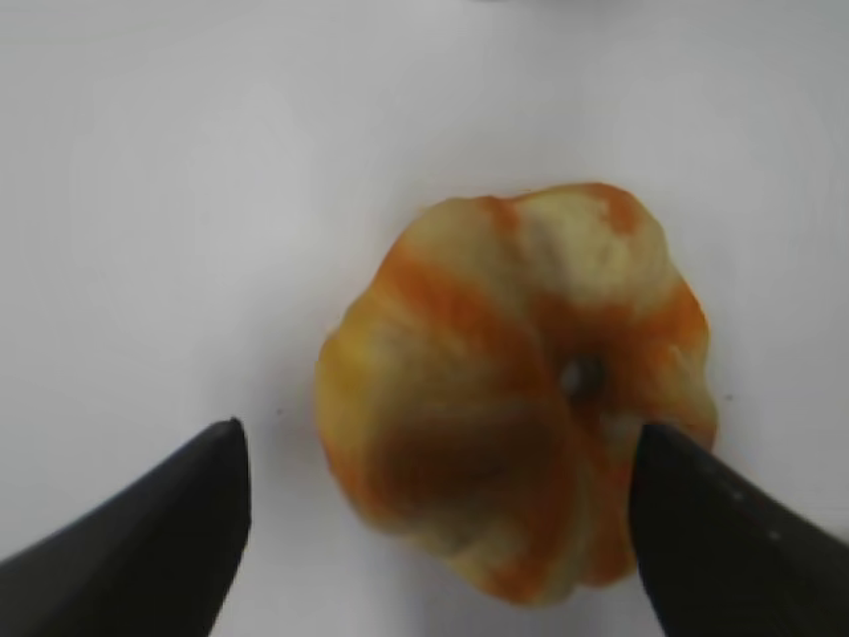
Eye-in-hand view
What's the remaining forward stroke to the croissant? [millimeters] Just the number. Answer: 19
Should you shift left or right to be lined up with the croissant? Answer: right
